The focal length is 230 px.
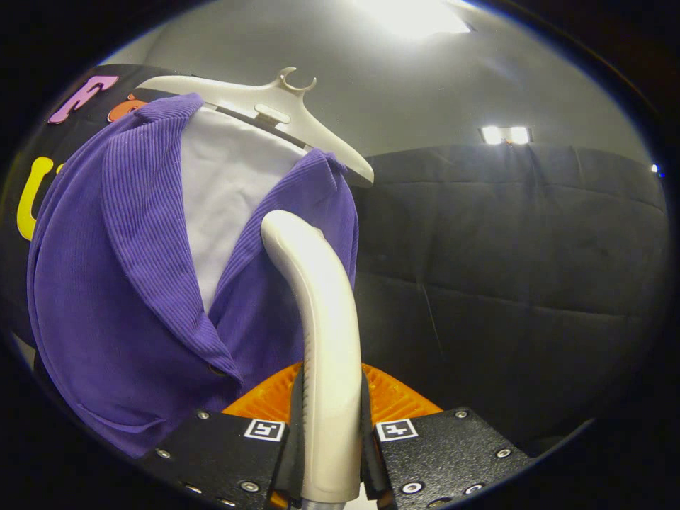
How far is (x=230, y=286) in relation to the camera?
0.558 feet

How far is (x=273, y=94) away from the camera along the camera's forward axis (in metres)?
0.226

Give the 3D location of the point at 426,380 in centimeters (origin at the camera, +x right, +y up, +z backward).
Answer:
(24.9, -40.1, -53.5)

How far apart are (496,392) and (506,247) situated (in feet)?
1.471

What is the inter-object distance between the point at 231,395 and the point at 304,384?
12.5 cm

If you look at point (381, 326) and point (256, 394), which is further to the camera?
point (381, 326)

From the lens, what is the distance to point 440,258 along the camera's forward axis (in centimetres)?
64.2

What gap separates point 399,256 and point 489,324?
372 millimetres

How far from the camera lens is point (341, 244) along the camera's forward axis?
26.5 cm

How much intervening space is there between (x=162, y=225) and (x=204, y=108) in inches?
5.78

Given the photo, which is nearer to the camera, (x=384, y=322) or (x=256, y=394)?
(x=256, y=394)

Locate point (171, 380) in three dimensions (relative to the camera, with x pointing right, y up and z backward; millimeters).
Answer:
(-141, -120, -127)

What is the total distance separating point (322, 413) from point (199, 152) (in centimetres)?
23.8

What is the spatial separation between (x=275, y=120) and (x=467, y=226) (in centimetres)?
60.3

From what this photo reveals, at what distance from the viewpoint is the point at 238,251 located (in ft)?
0.556

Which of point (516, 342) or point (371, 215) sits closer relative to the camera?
point (516, 342)

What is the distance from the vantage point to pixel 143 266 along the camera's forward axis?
0.112 m

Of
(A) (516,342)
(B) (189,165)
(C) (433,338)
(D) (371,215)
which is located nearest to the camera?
(B) (189,165)

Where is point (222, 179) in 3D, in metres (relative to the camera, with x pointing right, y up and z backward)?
(-0.106, 0.080, -0.182)

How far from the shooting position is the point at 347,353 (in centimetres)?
10.5

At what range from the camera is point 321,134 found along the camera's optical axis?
283 mm

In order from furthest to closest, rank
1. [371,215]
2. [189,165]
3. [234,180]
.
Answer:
[371,215] > [234,180] > [189,165]

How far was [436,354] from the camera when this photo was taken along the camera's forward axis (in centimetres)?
54.8
